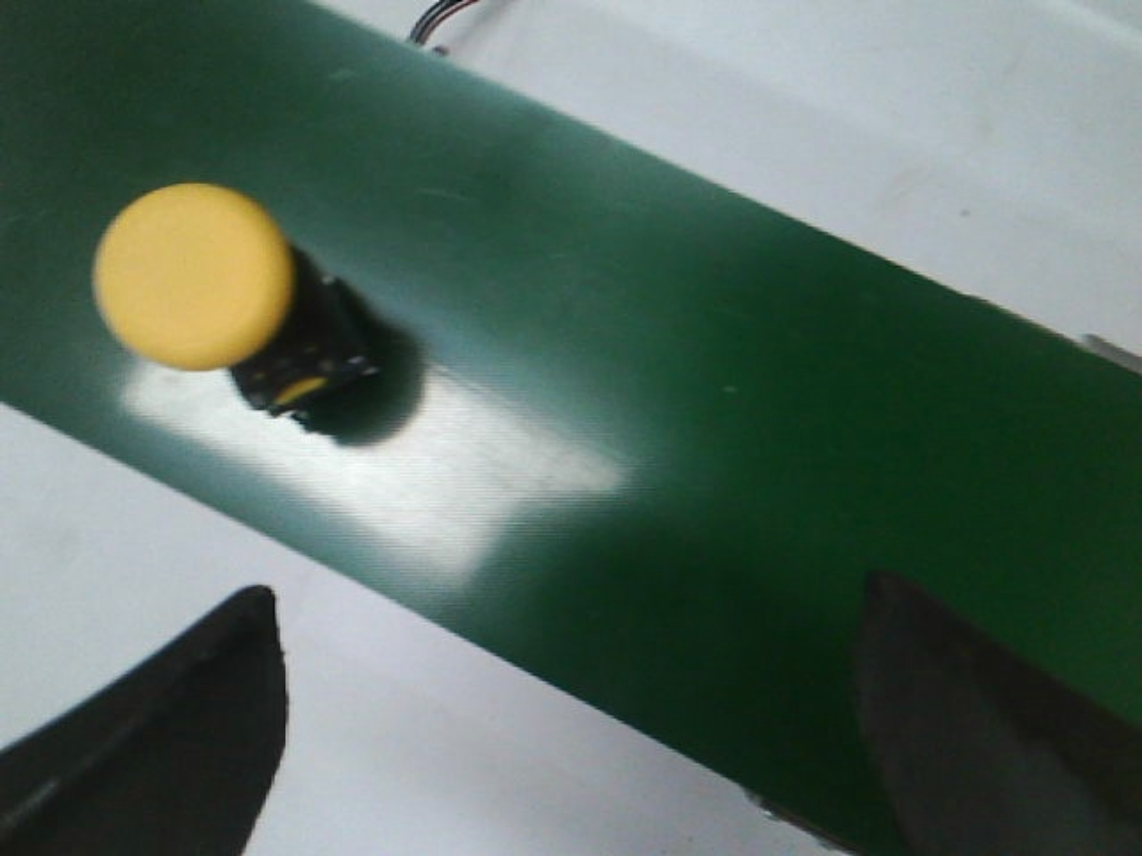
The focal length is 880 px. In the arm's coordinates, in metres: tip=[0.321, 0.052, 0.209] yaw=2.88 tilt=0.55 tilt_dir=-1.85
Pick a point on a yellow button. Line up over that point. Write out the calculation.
Yellow button: pixel (191, 259)
Where the gripper would land: (580, 613)
Error right in the picture ≈ -0.065 m
Error up in the picture ≈ 0.063 m
Picture right, in the arm's axes = (cos(yaw), sin(yaw)) = (cos(2.88), sin(2.88)) = (-0.966, 0.259)
Picture up, in the arm's axes = (-sin(yaw), cos(yaw)) = (-0.259, -0.966)
Move = error right * picture right + error up * picture up = -0.065 * (-0.966, 0.259) + 0.063 * (-0.259, -0.966) = (0.046, -0.078) m
New position = tip + move = (0.321, 0.052) + (0.046, -0.078) = (0.367, -0.026) m
Length of the move = sqrt(0.046^2 + (-0.078)^2) = 0.091 m
Lined up to begin with (within 0.02 m)? 0.091 >= 0.02, so no
